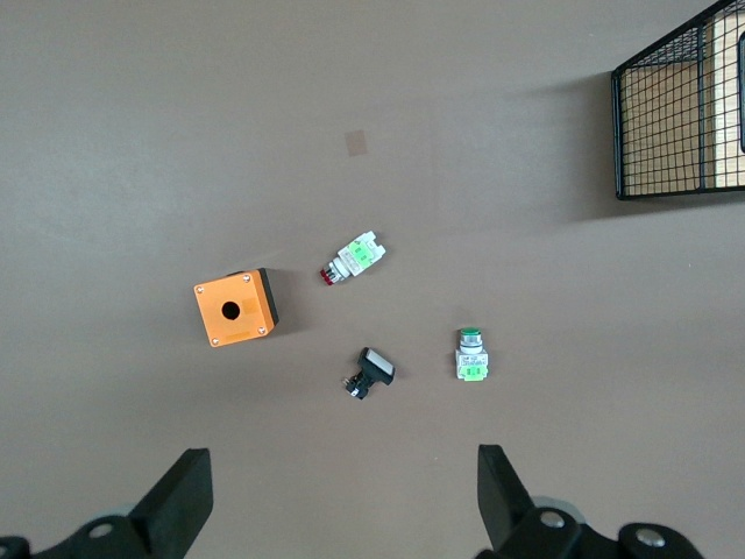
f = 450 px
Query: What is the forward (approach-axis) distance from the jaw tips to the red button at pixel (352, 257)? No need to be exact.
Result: Roughly 0.39 m
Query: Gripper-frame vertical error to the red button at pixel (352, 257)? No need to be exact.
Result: Up: 0.06 m
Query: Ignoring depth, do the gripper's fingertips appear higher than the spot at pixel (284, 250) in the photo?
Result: No
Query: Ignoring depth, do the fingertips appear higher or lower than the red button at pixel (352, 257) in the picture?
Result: Lower
